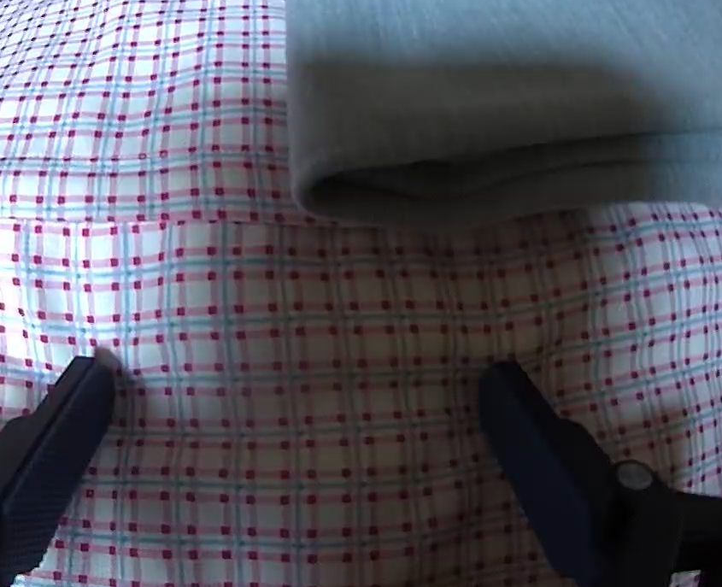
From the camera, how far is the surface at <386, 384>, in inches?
Looks like 4.0 in.
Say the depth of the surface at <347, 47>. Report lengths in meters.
I'd estimate 0.093 m.
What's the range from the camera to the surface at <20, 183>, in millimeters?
Maybe 102 mm.
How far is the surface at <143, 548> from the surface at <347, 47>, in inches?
Somewhere around 4.1 in.
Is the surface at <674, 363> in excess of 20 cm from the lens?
Nope.
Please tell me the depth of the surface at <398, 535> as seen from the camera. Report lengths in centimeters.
Estimated at 9.3 cm.
